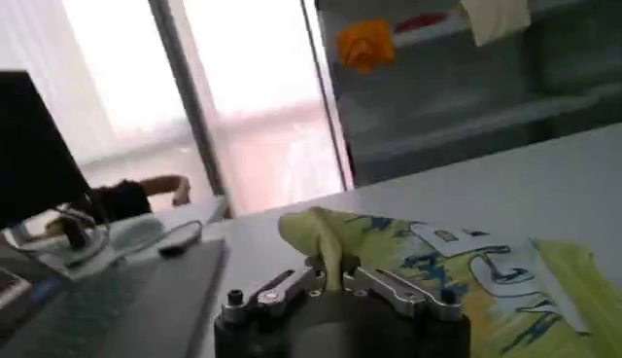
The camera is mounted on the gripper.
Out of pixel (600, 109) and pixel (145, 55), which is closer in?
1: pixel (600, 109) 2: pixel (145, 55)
1
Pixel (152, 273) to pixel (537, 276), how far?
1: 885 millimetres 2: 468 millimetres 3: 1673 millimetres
2
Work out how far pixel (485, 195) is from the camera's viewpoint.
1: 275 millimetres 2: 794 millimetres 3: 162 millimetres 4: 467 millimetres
4
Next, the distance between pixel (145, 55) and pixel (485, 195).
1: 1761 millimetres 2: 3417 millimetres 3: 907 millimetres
1
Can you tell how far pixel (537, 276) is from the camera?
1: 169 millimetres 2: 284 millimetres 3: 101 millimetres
2
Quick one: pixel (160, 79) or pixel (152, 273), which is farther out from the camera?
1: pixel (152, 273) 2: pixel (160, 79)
2
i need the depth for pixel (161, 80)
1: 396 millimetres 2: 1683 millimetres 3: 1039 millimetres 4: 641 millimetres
2
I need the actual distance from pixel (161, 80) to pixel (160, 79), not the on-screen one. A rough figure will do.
7 millimetres
